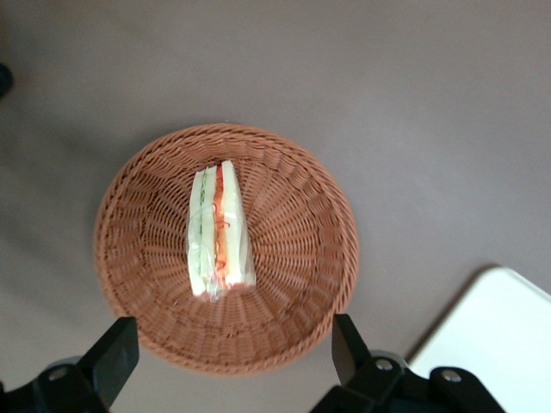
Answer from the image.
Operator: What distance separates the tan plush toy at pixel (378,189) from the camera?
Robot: No tan plush toy in view, so I can't say.
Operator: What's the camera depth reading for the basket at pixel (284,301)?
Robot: The camera sees the basket at pixel (284,301) at a depth of 0.423 m.
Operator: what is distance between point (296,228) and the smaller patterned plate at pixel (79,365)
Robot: I can't spot any smaller patterned plate.
